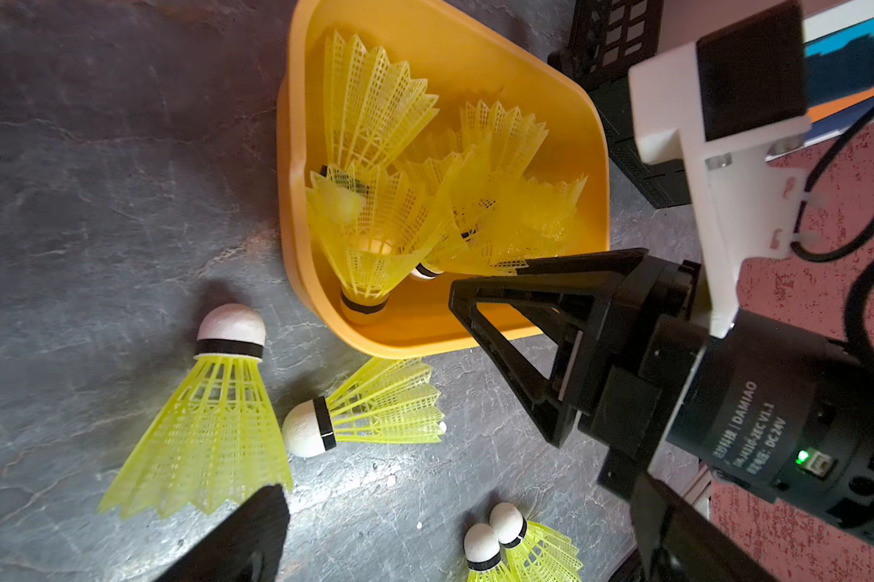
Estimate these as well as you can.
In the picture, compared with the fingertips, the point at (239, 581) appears lower.
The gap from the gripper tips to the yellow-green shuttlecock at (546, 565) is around 0.25 m.
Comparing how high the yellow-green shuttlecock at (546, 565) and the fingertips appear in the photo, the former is lower.
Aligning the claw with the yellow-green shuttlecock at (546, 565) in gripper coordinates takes 0.07 m to the right and 0.22 m down.
